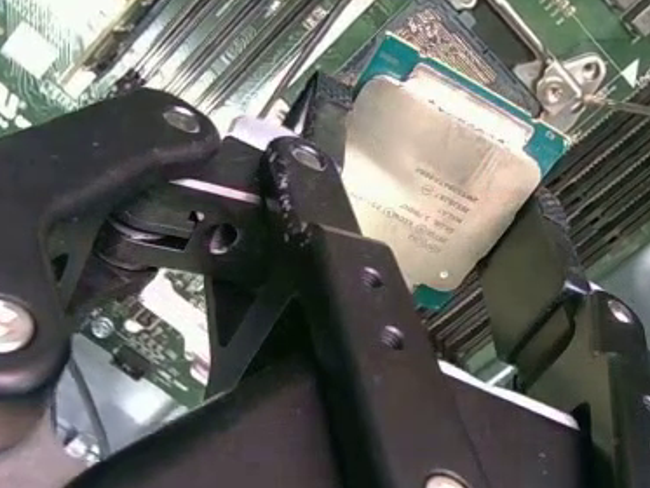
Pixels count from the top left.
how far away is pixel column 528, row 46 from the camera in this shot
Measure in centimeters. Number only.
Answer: 19.8
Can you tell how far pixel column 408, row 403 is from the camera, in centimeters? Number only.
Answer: 7.3
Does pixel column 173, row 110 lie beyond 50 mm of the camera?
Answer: yes
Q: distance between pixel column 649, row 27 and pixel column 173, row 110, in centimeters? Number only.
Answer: 14.8
